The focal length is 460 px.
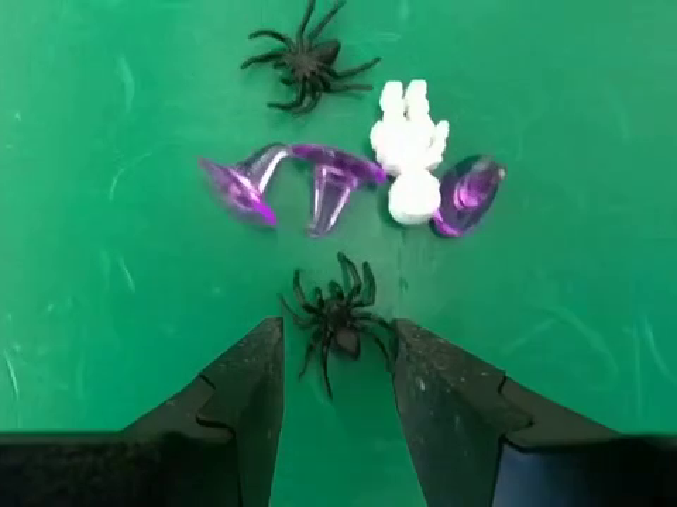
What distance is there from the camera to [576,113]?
13.1 cm

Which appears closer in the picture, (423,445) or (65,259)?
(423,445)

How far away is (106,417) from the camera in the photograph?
10.5cm

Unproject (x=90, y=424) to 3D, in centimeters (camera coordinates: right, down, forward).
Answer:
(-6.0, 4.2, 10.5)

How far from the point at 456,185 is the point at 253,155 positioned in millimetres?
53

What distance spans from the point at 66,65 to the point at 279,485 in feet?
0.395

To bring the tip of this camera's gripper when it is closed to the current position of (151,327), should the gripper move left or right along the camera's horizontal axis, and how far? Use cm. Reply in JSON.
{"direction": "left", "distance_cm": 4.6}

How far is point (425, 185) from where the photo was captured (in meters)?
0.114

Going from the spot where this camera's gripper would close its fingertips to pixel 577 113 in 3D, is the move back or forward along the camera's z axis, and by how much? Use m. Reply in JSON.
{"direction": "forward", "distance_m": 0.021}

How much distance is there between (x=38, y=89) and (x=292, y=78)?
6.6cm

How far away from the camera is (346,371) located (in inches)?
4.50

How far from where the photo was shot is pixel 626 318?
12.6cm

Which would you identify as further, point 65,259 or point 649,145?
point 649,145

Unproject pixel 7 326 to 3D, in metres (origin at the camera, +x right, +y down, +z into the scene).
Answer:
(-0.081, 0.018, 0.104)

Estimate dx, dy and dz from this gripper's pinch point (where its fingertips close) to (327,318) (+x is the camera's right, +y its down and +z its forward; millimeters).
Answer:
(-3, -4, 5)

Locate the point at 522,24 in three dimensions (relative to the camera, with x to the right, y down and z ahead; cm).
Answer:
(5.1, -6.4, 13.2)

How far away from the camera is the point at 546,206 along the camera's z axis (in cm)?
12.7

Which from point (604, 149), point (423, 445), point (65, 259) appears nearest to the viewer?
point (423, 445)

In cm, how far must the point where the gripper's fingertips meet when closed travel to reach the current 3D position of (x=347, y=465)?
3.2

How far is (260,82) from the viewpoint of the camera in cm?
12.0

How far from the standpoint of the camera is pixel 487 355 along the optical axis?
120 mm

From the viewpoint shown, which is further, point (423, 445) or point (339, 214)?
point (339, 214)

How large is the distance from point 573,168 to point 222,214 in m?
0.095

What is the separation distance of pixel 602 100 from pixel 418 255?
69mm

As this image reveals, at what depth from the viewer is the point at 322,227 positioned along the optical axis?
117 mm

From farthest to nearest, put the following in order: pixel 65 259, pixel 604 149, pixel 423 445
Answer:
pixel 604 149
pixel 65 259
pixel 423 445
